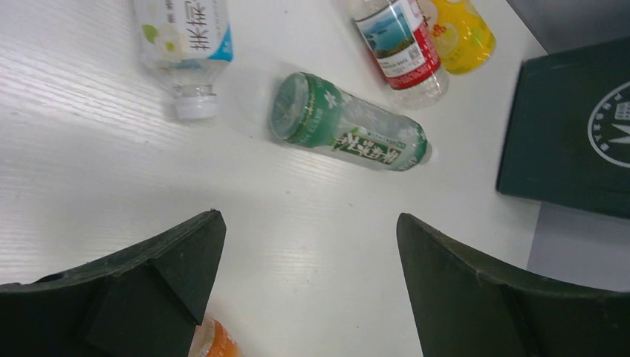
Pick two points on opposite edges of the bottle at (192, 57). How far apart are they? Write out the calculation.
Real size ≈ 5.9 cm
Edges: (144, 61), (232, 54)
Size in pixels = √((232 − 144)² + (61 − 54)²) = 88 px
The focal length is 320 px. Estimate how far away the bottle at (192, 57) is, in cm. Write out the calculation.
Depth = focal length × real size ÷ size in pixels = 320 × 5.9 ÷ 88 = 21.5 cm
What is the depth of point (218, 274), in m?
0.304
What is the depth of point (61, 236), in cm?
23.0
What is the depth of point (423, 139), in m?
0.357
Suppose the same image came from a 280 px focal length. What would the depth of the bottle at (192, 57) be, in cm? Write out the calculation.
Depth = focal length × real size ÷ size in pixels = 280 × 5.9 ÷ 88 = 18.8 cm
